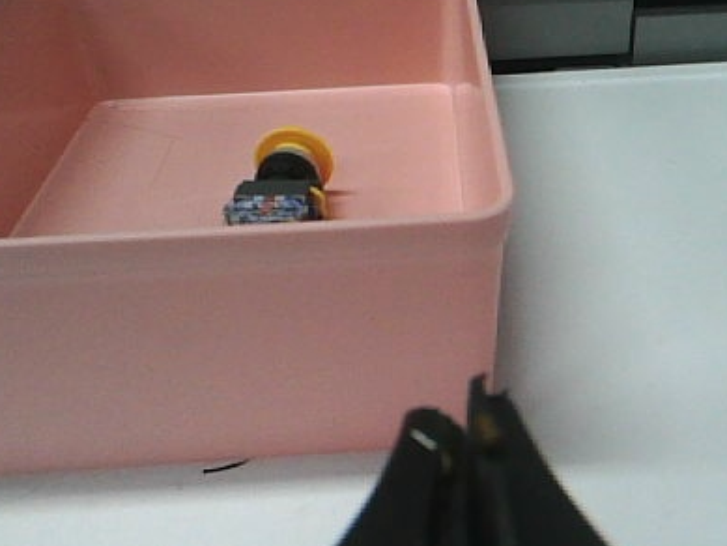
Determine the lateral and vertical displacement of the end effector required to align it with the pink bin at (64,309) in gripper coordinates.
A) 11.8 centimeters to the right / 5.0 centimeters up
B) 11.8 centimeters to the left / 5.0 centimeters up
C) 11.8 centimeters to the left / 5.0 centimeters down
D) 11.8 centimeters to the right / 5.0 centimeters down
C
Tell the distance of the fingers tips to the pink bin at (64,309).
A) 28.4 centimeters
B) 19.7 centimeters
B
